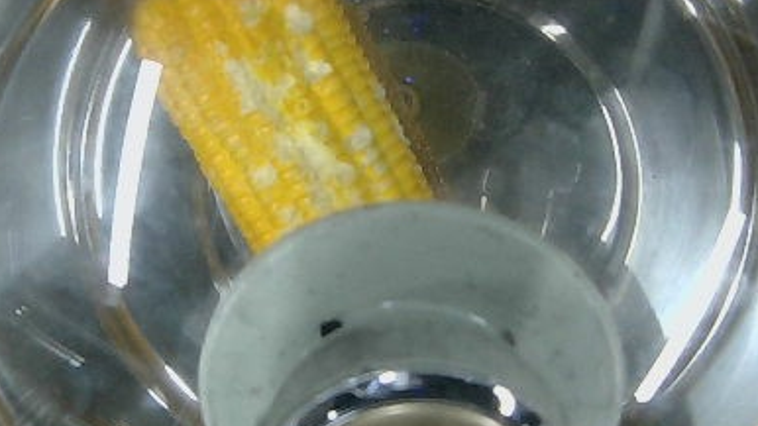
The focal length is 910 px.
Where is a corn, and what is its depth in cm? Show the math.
Location: (279, 118)
Edge pixels: (183, 133), (360, 44)
Apparent size = √((360 - 183)² + (133 - 44)²) = 198 px
Actual size ≈ 4.8 cm
Distance = focal length · actual size / apparent size = 910 · 4.8 / 198 = 22.1 cm
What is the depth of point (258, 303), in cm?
14.6
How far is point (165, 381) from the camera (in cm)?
27.5
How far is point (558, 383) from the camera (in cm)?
15.2
